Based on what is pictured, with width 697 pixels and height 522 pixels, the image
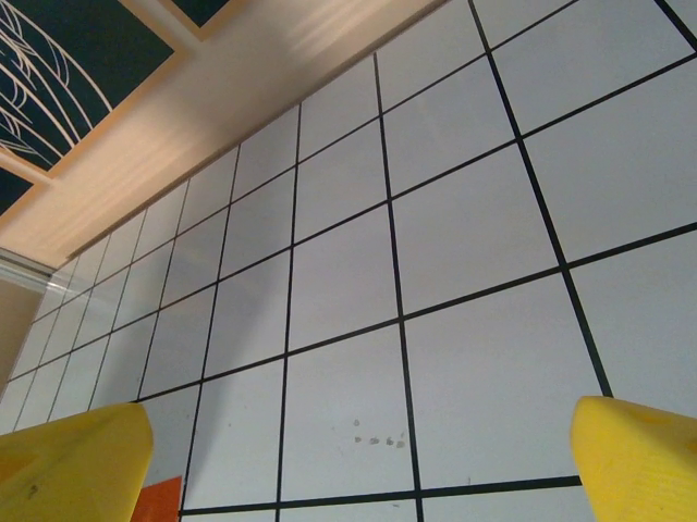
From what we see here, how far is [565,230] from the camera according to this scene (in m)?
0.235

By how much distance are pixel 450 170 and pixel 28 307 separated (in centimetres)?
84.8

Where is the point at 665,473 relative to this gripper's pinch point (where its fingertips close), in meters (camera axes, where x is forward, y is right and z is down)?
(-0.027, 0.047, -0.002)

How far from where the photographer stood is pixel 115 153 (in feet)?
1.931

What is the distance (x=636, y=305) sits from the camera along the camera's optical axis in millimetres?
199

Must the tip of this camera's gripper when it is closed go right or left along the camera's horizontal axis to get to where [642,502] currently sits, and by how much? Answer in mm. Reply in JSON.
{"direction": "right", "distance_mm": 47}

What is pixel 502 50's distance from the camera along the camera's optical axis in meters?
0.325

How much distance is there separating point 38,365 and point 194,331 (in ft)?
1.242

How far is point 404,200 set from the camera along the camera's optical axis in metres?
0.319

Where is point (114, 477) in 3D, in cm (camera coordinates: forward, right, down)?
(8.2, -4.5, 4.1)

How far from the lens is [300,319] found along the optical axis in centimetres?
33.1

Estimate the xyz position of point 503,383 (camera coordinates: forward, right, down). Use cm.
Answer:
(21.9, 8.0, 6.0)

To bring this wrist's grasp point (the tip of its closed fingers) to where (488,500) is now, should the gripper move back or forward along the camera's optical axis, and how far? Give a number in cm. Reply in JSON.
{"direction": "forward", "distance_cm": 10.7}

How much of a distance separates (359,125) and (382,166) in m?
0.068

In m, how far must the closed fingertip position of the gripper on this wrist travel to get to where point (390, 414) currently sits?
0.167

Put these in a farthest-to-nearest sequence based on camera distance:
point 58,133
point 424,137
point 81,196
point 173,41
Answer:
point 81,196 > point 58,133 > point 173,41 > point 424,137

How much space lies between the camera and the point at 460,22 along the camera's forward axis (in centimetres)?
37.2

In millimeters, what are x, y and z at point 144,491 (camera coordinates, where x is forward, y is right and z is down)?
(354, -169, 188)

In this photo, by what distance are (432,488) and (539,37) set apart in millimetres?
309

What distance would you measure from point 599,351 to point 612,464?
5.47 inches

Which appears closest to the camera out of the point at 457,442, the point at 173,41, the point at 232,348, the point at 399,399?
the point at 457,442

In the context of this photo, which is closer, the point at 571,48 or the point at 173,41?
the point at 571,48

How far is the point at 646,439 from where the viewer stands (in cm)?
7.0

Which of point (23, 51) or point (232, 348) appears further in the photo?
point (23, 51)

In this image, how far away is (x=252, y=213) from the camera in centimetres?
44.2

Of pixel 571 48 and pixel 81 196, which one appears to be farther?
pixel 81 196

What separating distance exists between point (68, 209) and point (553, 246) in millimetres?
721
